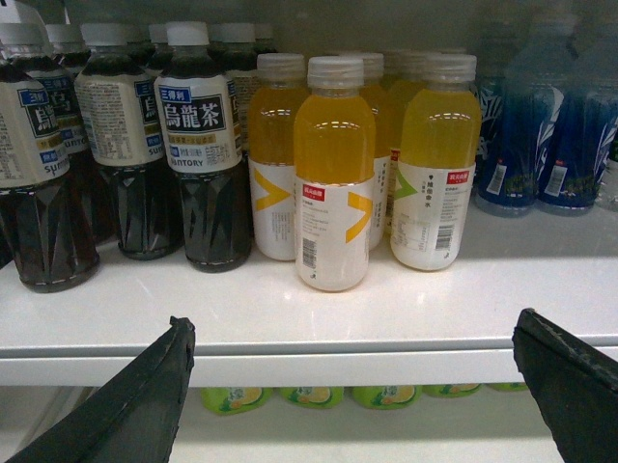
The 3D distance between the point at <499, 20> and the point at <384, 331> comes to 40.3 cm.
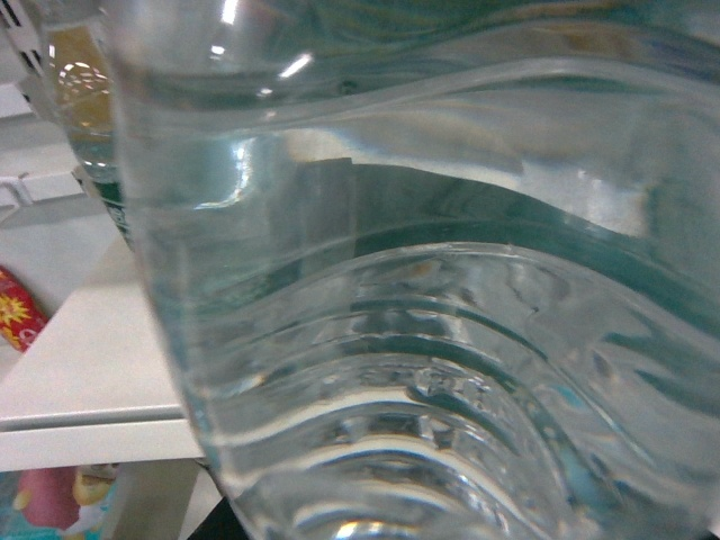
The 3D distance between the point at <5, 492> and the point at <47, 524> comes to 8.2 cm.
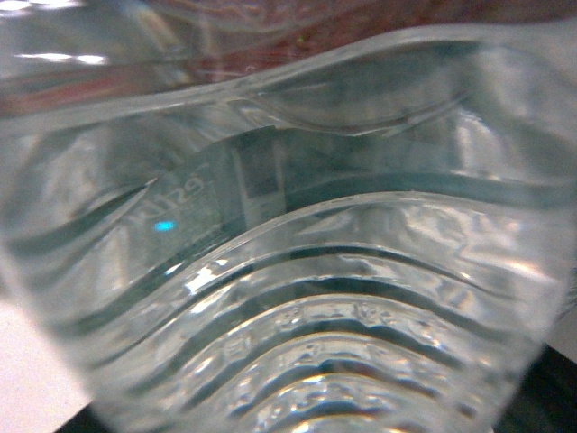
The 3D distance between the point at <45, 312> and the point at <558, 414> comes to 24.1 cm.
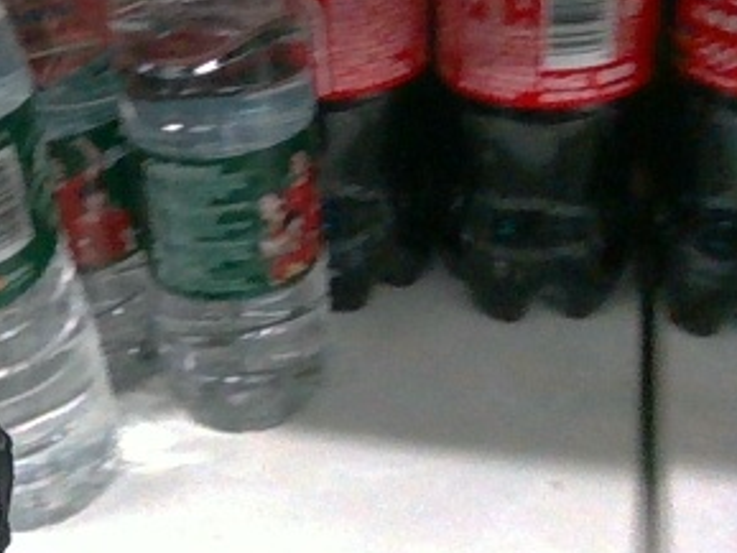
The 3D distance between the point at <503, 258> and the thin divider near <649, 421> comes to 8.1 cm.
